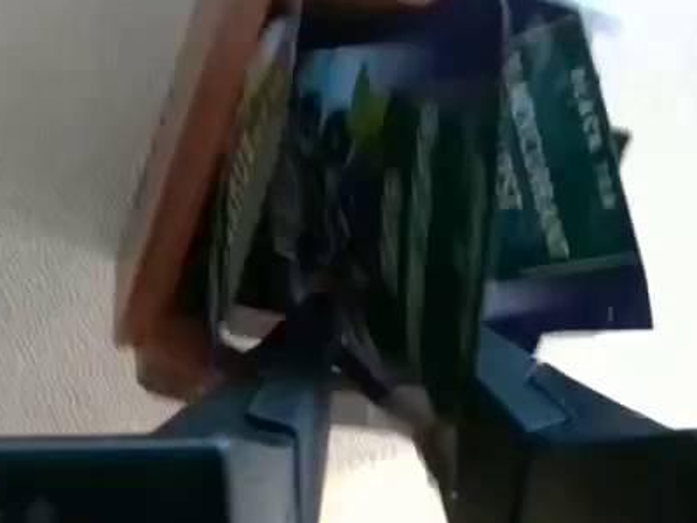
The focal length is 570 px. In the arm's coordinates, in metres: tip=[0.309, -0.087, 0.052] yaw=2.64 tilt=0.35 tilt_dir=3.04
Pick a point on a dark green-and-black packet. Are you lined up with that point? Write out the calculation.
Dark green-and-black packet: at (455, 189)
Going straight down, the gripper lands at: (292, 238)
Error right in the picture ≈ -0.002 m
Error up in the picture ≈ 0.029 m
Picture right, in the arm's axes = (cos(yaw), sin(yaw)) = (cos(2.64), sin(2.64)) = (-0.877, 0.481)
Picture up, in the arm's axes = (-sin(yaw), cos(yaw)) = (-0.481, -0.877)
Move = error right × picture right + error up × picture up = -0.002 × (-0.877, 0.481) + 0.029 × (-0.481, -0.877) = (-0.012, -0.026) m
New position = tip + move = (0.309, -0.087) + (-0.012, -0.026) = (0.297, -0.113) m
Distance to move = √((-0.012)² + (-0.026)²) = 0.029 m
Lined up (within 0.02 m)? 0.029 ≥ 0.02, so no
